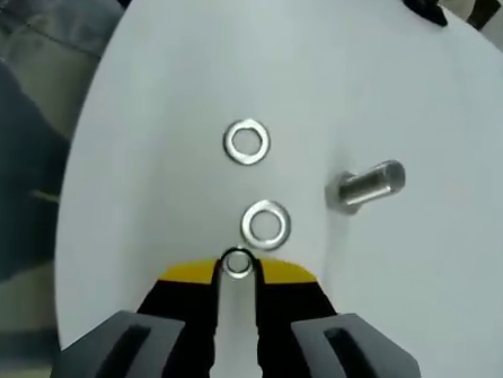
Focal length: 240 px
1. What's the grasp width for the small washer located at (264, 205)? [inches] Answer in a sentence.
Measured across, the small washer located at (264, 205) comes to 1.4 inches.
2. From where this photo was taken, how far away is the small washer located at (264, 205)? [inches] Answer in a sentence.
Along the camera's viewing axis, the small washer located at (264, 205) is 6.5 inches out.
